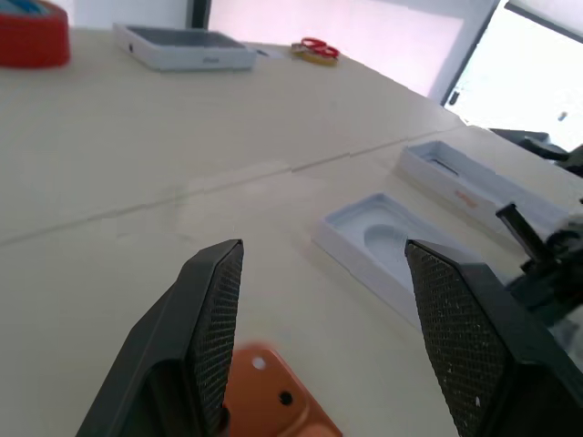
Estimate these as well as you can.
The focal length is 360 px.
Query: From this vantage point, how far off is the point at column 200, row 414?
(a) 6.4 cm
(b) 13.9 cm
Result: (a) 6.4 cm
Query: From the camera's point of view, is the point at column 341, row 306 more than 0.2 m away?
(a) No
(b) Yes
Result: (b) Yes
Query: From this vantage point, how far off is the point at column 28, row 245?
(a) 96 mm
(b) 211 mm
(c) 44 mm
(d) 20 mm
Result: (b) 211 mm
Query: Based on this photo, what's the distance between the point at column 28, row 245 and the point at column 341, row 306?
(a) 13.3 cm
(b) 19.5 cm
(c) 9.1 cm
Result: (b) 19.5 cm
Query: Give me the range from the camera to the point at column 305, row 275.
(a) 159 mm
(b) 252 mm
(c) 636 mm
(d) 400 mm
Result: (b) 252 mm
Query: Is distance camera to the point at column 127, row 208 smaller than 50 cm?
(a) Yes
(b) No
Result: (a) Yes
